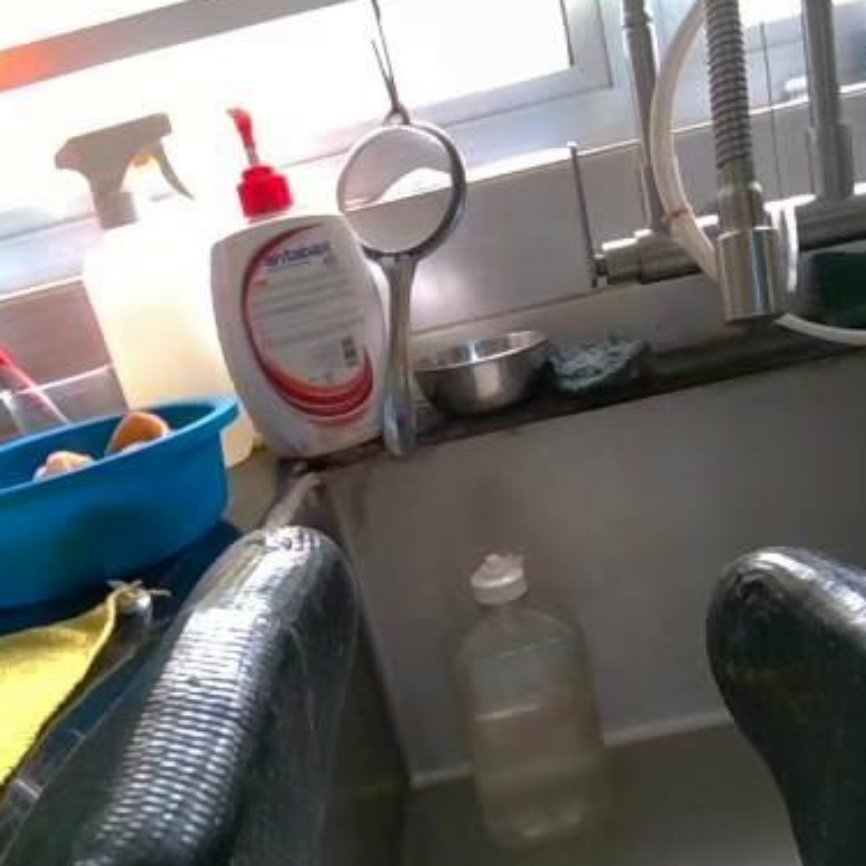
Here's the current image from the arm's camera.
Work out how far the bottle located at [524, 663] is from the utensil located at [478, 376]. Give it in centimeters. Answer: Approximately 16.4 cm.
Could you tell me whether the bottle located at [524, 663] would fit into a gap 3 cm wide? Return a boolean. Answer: false
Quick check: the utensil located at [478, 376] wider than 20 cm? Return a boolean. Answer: false
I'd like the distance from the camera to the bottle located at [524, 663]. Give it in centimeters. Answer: About 51.1 cm from the camera.
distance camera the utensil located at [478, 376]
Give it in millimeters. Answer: It's roughly 528 mm from the lens.
